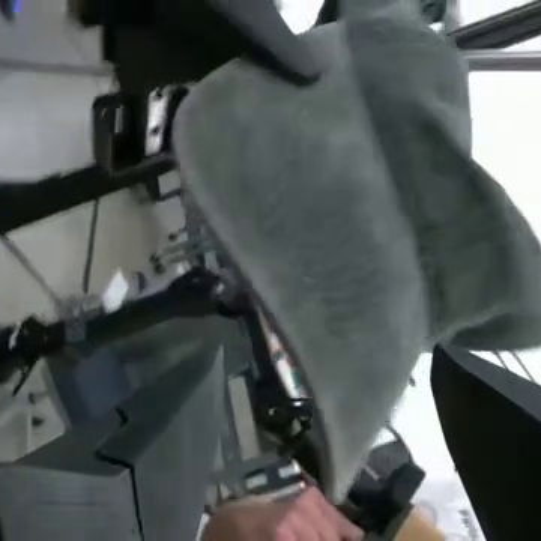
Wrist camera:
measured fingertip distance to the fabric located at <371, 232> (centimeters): 7.3
